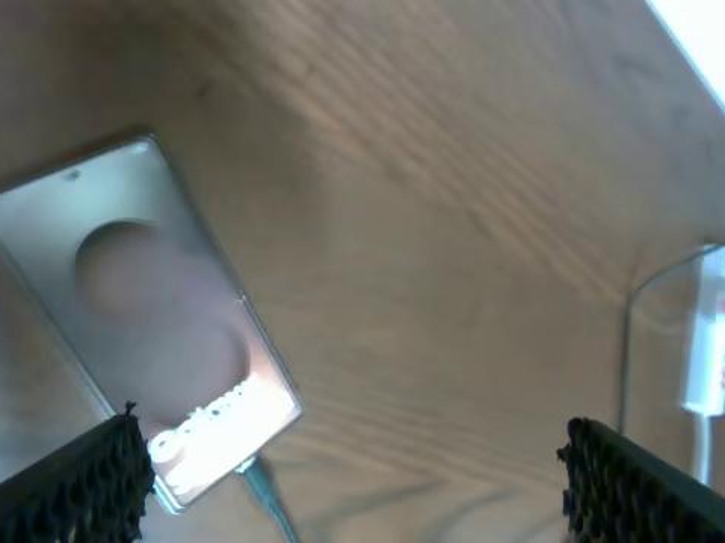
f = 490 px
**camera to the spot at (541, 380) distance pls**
roughly 41.0 centimetres

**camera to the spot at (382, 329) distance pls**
roughly 31.3 centimetres

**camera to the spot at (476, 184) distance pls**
roughly 36.6 centimetres

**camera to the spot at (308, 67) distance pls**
roughly 28.5 centimetres

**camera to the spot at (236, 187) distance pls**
roughly 25.8 centimetres

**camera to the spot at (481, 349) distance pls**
roughly 36.7 centimetres

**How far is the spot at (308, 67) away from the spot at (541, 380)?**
roughly 30.6 centimetres

